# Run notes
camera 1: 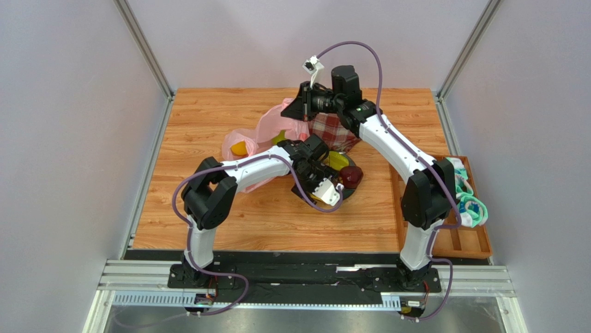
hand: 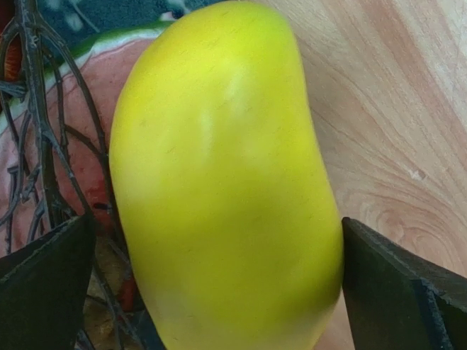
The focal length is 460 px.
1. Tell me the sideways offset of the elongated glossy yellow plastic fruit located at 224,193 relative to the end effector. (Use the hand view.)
Right: 0.2 cm.
